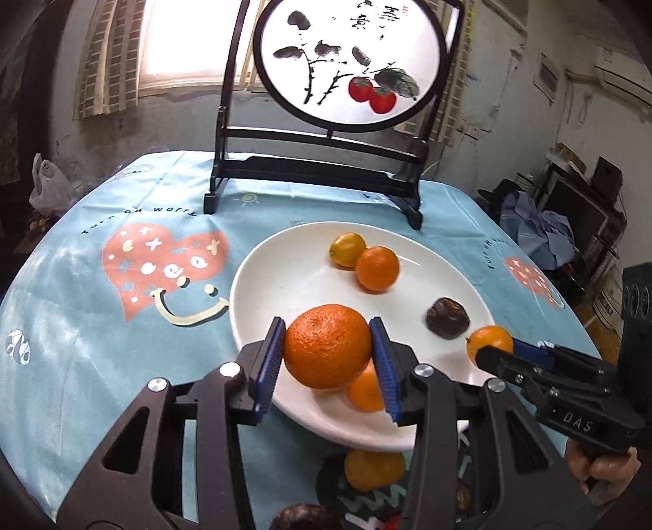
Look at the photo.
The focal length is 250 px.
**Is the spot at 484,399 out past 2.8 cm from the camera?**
Yes

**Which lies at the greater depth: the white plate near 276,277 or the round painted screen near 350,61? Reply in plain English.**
The round painted screen, it's more distant.

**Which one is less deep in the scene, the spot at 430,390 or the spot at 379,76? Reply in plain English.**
The spot at 430,390 is nearer.

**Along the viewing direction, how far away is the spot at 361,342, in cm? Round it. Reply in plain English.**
Maybe 11 cm.

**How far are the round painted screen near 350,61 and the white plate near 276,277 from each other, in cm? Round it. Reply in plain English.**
My estimate is 33 cm.

